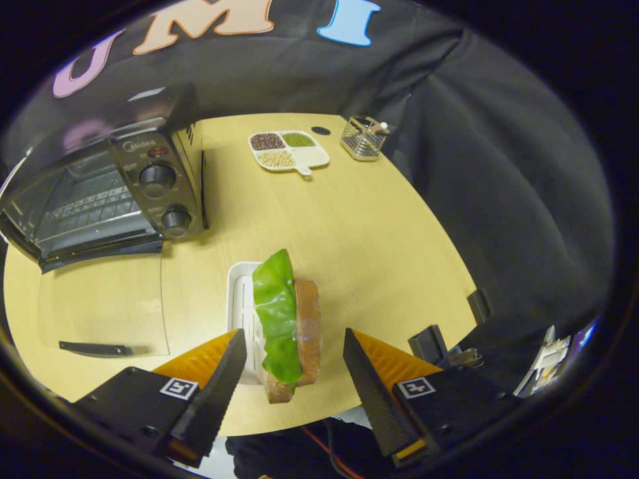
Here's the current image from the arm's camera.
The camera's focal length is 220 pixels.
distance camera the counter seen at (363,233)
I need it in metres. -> 0.352
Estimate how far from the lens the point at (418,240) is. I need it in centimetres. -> 37.1
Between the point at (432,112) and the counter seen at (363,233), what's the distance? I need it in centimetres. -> 70.7
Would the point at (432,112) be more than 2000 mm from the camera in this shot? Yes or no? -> No.
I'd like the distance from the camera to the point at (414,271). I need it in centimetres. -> 32.5
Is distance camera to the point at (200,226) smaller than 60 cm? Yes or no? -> Yes.
